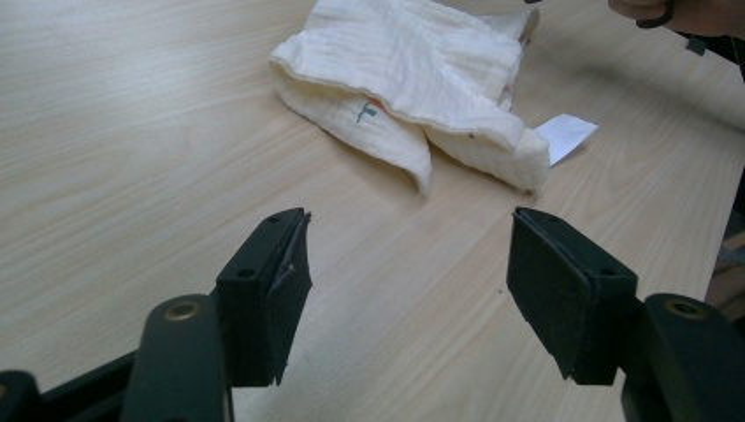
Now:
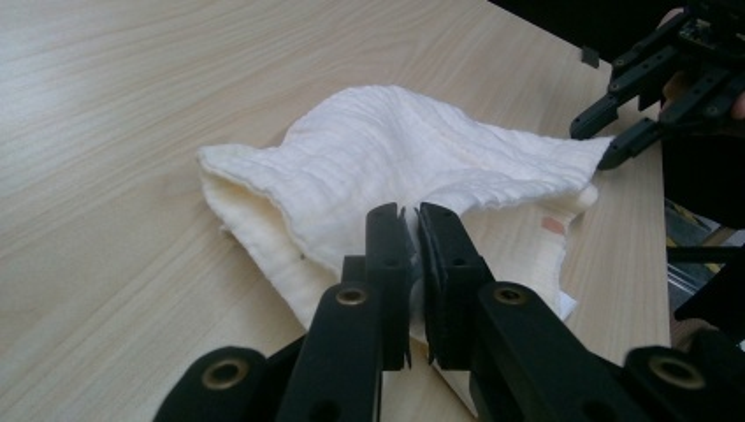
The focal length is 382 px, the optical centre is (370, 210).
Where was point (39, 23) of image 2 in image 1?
out of view
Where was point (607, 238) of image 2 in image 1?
[677, 169]
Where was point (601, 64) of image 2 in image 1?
[708, 53]
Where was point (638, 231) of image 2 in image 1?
[711, 173]
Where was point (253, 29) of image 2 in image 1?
out of view
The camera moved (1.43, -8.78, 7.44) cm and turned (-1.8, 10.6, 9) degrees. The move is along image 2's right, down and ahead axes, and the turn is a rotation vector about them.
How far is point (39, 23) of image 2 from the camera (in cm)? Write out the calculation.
Match in image 1: out of view, so can't triangulate
Estimated depth: about 22.2 cm
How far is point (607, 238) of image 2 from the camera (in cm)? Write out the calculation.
Match in image 1: (677, 169)
Lens distortion: small
Corrected for the turn = (677, 169) rotated by (1.8, -10.6, -9) degrees = (567, 125)
Disparity in y = 125 - 238 = -113 px
Pixels from centre = 125 - 210 = -85 px
Depth = (focal length * move down - pixels from centre * move ahead) / disparity = (382 * (-8.78) - (-85) * 7.44) / (-113) = (-3353.96 - (-632.4)) / (-113) = -2721.56 / (-113) = 24.1 cm
